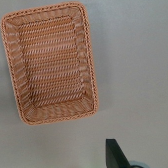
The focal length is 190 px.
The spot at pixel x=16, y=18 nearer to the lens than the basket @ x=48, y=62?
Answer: Yep.
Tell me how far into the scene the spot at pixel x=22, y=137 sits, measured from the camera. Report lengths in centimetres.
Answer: 65.6 cm.
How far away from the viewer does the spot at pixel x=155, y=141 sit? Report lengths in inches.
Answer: 27.8 in.
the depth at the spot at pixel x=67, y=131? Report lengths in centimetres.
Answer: 66.6 cm.
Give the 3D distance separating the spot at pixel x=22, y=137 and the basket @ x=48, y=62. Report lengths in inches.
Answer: 11.0 in.
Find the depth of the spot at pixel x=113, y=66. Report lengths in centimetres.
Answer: 62.2 cm.
